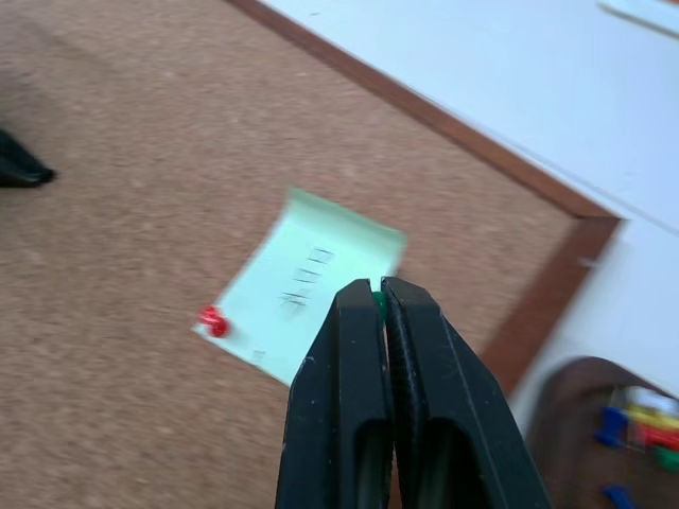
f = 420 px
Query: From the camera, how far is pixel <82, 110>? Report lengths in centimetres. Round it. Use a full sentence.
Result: In this image, the depth of pixel <82, 110> is roughly 21 centimeters.
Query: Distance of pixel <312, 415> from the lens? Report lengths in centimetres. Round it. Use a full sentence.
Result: Pixel <312, 415> lies at roughly 6 centimeters from the camera.
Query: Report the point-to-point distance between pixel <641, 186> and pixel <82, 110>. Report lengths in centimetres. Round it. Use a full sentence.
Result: Measured in 3D, the distance from pixel <641, 186> to pixel <82, 110> is 31 centimeters.
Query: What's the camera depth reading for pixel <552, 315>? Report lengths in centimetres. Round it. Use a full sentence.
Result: Pixel <552, 315> lies at roughly 17 centimeters from the camera.
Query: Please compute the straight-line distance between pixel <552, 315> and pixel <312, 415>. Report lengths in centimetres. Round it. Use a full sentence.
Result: The 3D distance between pixel <552, 315> and pixel <312, 415> comes to 14 centimeters.
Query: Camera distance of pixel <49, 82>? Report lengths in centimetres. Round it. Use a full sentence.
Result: In camera coordinates, pixel <49, 82> has a depth of 21 centimeters.
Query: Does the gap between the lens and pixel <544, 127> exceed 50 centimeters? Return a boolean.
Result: False
